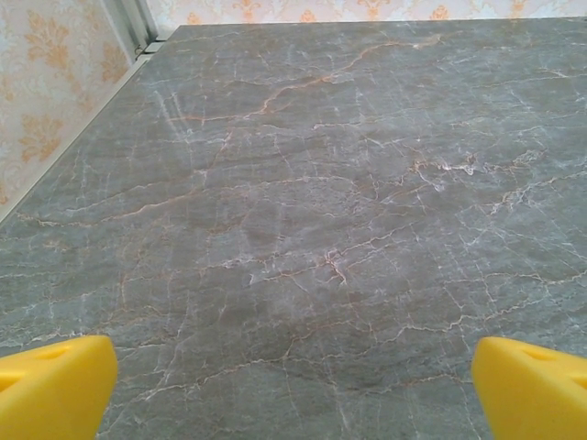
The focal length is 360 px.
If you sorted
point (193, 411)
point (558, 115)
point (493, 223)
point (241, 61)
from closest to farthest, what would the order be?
point (193, 411), point (493, 223), point (558, 115), point (241, 61)

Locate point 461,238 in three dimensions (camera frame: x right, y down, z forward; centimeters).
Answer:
(9.4, 1.0, 19.5)

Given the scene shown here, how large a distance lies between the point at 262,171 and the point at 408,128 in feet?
0.358

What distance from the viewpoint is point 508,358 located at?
0.080m

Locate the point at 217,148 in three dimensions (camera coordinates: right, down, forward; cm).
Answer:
(-5.3, -5.4, 26.7)

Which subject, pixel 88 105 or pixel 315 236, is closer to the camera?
pixel 315 236

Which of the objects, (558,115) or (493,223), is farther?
(558,115)

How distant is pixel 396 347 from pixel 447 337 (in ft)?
0.077

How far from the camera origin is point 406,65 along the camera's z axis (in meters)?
0.311

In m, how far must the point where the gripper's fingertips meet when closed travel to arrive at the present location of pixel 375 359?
0.081

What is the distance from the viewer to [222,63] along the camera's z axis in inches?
13.81

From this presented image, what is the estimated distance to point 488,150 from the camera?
234 millimetres

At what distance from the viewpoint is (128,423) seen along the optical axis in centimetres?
15.4

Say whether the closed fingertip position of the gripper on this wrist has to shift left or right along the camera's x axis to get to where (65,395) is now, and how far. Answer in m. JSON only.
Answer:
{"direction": "left", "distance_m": 0.048}

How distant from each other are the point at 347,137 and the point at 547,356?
20.2 centimetres

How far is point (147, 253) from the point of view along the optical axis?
21.2cm

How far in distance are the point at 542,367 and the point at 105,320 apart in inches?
7.38

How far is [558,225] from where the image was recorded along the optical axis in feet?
0.632

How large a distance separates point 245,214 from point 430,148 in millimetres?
131

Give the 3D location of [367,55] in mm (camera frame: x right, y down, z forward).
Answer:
(72, -152, 330)

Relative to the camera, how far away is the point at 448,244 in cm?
19.3

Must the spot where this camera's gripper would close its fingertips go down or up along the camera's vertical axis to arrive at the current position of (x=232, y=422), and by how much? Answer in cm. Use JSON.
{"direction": "down", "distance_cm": 5.0}

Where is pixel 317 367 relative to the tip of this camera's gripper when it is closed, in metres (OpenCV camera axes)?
(0.012, 0.031, 0.067)

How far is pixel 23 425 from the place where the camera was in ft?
0.209

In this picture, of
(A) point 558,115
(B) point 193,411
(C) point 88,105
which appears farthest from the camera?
(C) point 88,105

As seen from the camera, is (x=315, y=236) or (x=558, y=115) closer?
(x=315, y=236)

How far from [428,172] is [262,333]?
14.2 cm
